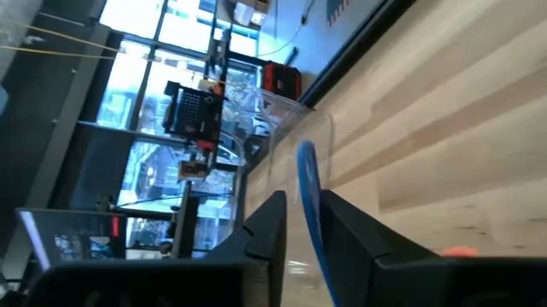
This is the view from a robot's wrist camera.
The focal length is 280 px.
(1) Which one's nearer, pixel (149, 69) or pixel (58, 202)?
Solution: pixel (58, 202)
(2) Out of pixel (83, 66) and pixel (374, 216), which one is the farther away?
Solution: pixel (83, 66)
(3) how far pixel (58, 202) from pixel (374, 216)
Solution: approx. 3.94 m
